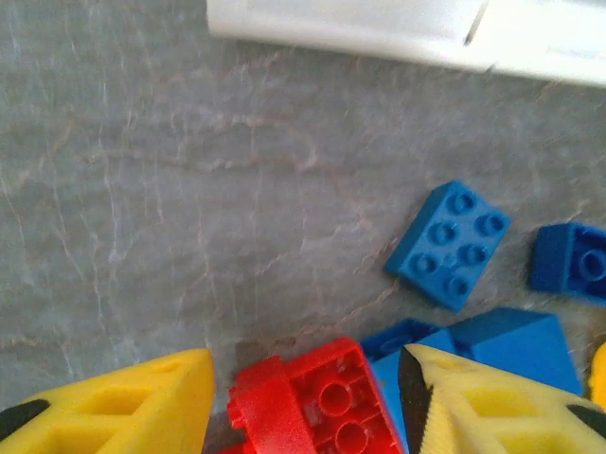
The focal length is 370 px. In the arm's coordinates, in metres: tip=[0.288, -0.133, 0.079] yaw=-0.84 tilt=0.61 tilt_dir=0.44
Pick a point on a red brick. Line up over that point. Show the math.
Red brick: at (317, 402)
Where the gripper would land: (274, 328)
Offset right in the image ≈ 0.014 m
Offset up in the image ≈ -0.025 m
Image right, in the arm's axes = (cos(yaw), sin(yaw)) = (cos(-0.84), sin(-0.84)) = (0.667, -0.745)
Image up, in the arm's axes = (-sin(yaw), cos(yaw)) = (0.745, 0.667)
Move = offset right × image right + offset up × image up = 0.014 × (0.667, -0.745) + (-0.025) × (0.745, 0.667) = (-0.009, -0.027) m
Target = tip + move = (0.288, -0.133) + (-0.009, -0.027) = (0.279, -0.160) m
Distance to move = √((-0.009)² + (-0.027)²) = 0.028 m
Lined up to begin with (within 0.02 m)? 0.028 ≥ 0.02, so no
